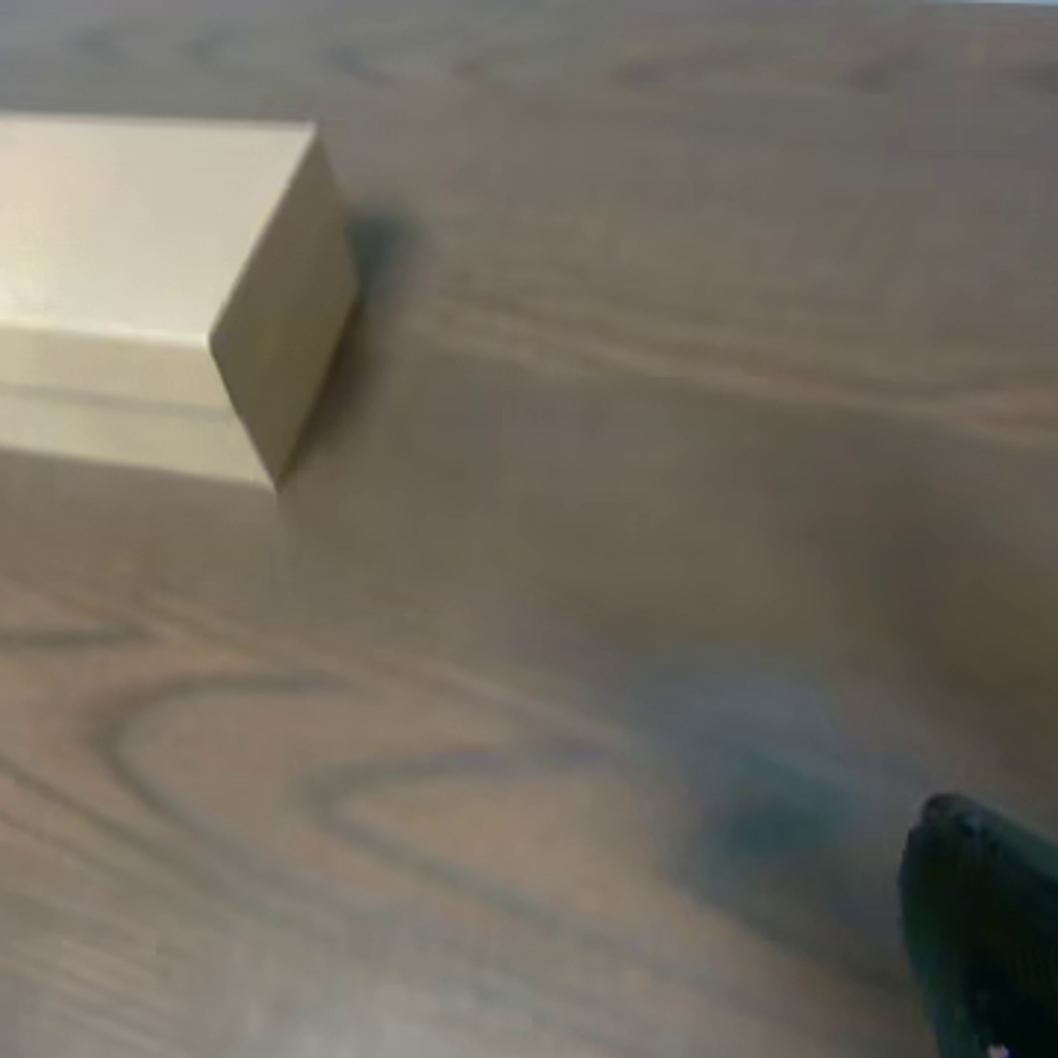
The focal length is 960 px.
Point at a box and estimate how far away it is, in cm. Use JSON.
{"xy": [89, 280], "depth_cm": 38.3}
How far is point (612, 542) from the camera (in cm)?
40.3
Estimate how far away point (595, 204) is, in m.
0.52
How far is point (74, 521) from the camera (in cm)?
44.8
